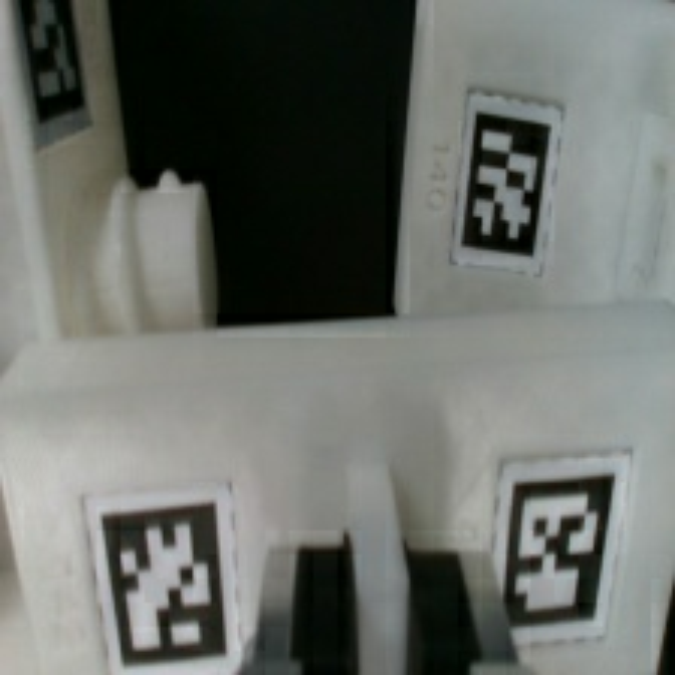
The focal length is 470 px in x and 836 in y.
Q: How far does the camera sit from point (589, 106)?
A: 12.3 centimeters
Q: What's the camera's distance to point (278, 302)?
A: 14.0 centimeters
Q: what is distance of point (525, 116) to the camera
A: 12.2 centimeters
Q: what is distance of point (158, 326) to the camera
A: 9.9 centimeters
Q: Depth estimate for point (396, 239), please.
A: 13.9 centimeters
